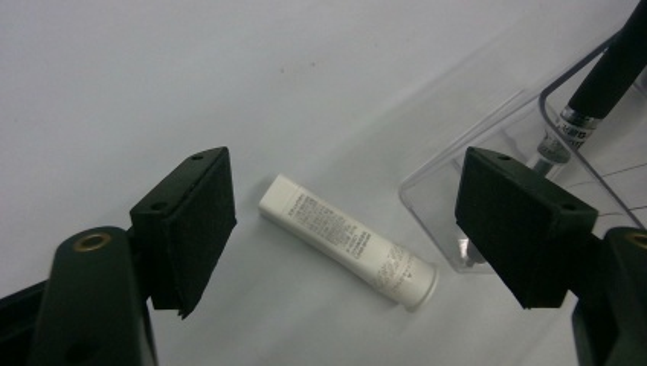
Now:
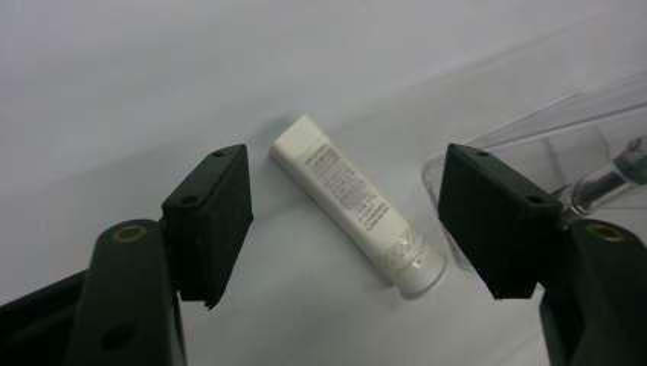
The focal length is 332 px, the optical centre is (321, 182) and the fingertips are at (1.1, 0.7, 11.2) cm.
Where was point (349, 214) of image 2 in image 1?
[337, 248]
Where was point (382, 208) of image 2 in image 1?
[364, 236]
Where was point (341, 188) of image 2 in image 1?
[324, 227]
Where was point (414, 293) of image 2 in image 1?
[414, 305]
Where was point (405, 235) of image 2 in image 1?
[391, 255]
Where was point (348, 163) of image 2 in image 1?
[325, 205]
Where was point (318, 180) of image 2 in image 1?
[303, 226]
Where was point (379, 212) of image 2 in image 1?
[362, 240]
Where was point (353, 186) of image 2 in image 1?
[334, 224]
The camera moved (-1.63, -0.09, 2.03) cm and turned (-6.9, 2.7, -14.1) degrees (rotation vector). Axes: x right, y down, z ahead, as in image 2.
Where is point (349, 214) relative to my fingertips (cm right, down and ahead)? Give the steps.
Same point in image 1: (337, 248)
Lens distortion: small
Corrected for the turn = (337, 248) rotated by (6.9, -2.7, 14.1) degrees = (310, 208)
Parallax in x = 310 − 349 = -39 px
Pixels from centre = 310 − 321 = -11 px
Depth = (focal length × move right − pixels from centre × move ahead) / parallax = (332 × (-1.63) − (-11) × 2.03) / (-39) = (-541.16 − (-22.33)) / (-39) = -518.83 / (-39) = 13.3 cm
Right of the camera = (x − centre x) × depth / focal length = (349 − 321) × 13.3 / 332 = 1.1 cm
Down from the camera = (y − centre y) × depth / focal length = (214 − 182) × 13.3 / 332 = 1.3 cm
Offset = (right, down, depth) − fingertips = (1.1, 1.3, 13.3) − (1.1, 0.7, 11.2) = (0.0, 0.6, 2.1) cm
Between the fingers? no
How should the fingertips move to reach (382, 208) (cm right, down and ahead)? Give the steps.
Same point in image 1: (364, 236)
Lens distortion: small
Corrected for the turn = (364, 236) rotated by (6.9, -2.7, 14.1) degrees = (339, 203)
Parallax in x = 339 − 382 = -43 px
Pixels from centre = 339 − 321 = 18 px
Depth = (focal length × move right − pixels from centre × move ahead) / parallax = (332 × (-1.63) − 18 × 2.03) / (-43) = (-541.16 − 36.54) / (-43) = -577.7 / (-43) = 13.4 cm
Right of the camera = (x − centre x) × depth / focal length = (382 − 321) × 13.4 / 332 = 2.5 cm
Down from the camera = (y − centre y) × depth / focal length = (208 − 182) × 13.4 / 332 = 1.0 cm
Offset = (right, down, depth) − fingertips = (2.5, 1.0, 13.4) − (1.1, 0.7, 11.2) = (1.4, 0.3, 2.2) cm
Between the fingers? no
